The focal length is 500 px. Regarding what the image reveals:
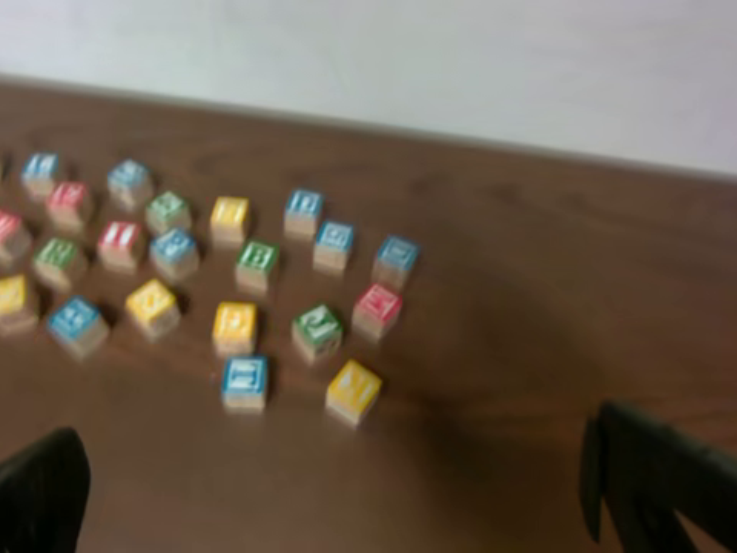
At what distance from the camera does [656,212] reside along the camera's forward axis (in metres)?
0.561

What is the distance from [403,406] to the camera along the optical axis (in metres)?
0.398

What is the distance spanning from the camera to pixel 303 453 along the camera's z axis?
368mm

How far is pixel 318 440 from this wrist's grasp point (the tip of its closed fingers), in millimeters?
295

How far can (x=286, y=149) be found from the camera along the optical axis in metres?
0.563

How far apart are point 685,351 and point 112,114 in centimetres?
65.1

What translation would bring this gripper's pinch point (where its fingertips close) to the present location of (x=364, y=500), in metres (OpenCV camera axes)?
(0.006, 0.124, 0.259)

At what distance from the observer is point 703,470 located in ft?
0.228

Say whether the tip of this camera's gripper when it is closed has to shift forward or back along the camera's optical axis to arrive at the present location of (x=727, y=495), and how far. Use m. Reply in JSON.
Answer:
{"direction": "back", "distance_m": 0.029}

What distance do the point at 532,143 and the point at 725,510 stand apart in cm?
58.7

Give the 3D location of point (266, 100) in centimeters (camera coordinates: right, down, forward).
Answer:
(-12.4, -21.3, 59.3)

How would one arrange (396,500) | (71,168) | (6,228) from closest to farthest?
(396,500) < (6,228) < (71,168)

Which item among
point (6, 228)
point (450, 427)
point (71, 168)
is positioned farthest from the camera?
point (71, 168)

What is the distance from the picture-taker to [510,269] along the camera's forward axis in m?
0.493

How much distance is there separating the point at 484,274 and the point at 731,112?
1.043ft

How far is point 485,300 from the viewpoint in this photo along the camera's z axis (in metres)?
0.468

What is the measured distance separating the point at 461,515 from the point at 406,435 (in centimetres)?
6.6

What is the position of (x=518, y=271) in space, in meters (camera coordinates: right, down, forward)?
(0.142, -0.005, 0.493)

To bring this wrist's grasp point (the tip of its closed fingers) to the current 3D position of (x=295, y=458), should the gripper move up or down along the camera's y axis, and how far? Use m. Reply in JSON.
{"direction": "down", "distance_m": 0.100}

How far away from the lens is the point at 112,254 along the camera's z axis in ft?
1.409

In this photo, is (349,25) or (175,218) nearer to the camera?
(175,218)

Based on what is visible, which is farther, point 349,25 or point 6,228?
point 349,25

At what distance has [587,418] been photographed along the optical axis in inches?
16.14

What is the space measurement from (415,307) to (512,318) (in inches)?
3.42

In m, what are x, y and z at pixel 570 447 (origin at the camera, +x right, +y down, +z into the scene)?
(0.153, 0.131, 0.394)

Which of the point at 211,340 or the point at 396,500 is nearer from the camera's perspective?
the point at 396,500

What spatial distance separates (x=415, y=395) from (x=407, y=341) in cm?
4.9
